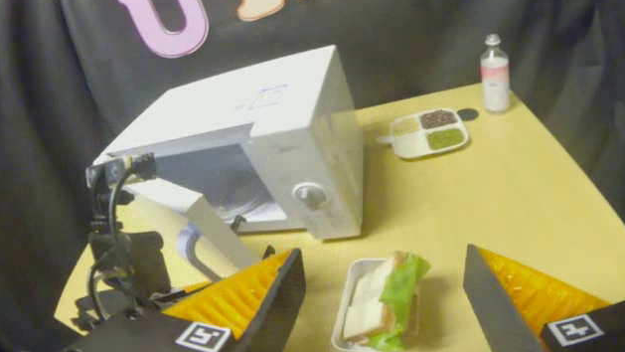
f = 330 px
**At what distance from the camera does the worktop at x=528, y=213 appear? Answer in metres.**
Roughly 0.391 m

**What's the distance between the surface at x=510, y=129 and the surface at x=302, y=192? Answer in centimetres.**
Roughly 43.8 cm

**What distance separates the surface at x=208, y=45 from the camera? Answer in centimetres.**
Roughly 75.4 cm

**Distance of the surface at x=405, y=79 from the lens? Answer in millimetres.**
Roughly 743 mm

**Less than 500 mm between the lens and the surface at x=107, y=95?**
No

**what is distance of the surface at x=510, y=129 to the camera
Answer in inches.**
Roughly 21.3 in

